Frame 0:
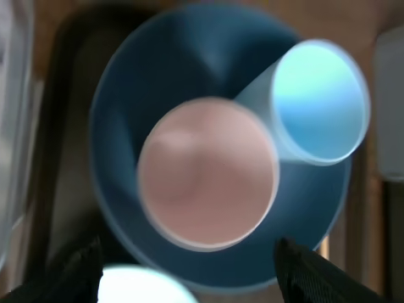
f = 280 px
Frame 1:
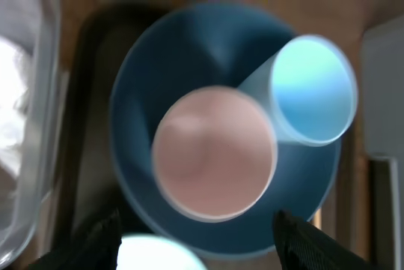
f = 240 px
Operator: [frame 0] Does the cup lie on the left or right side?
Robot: Right.
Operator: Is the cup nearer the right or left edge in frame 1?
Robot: Right.
